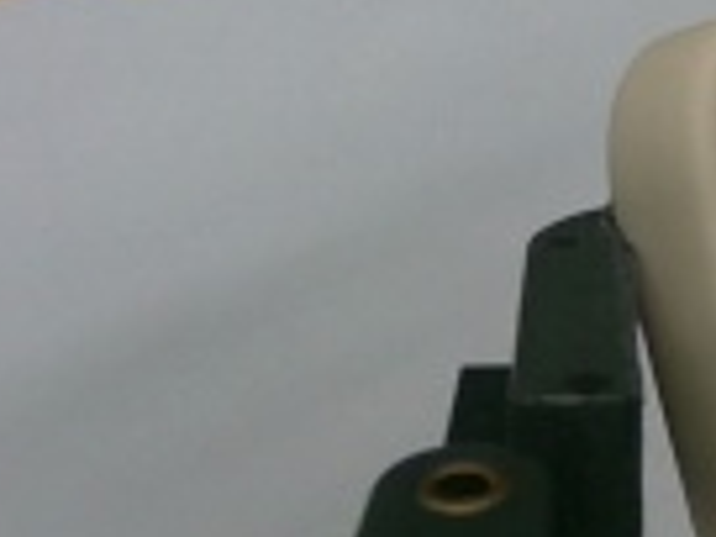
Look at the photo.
(1) Work out how far the spot at pixel x=339, y=355 is from the spot at pixel x=71, y=444.
[A] 0.06 metres
[B] 0.09 metres
[C] 0.04 metres
[D] 0.13 metres
Solution: A
(2) Depth reading at the spot at pixel x=307, y=155?
[A] 0.18 metres
[B] 0.99 metres
[C] 0.32 metres
[D] 0.57 metres
Solution: C
(3) Camera-to-spot at pixel x=302, y=460 range?
[A] 0.27 metres
[B] 0.58 metres
Solution: A
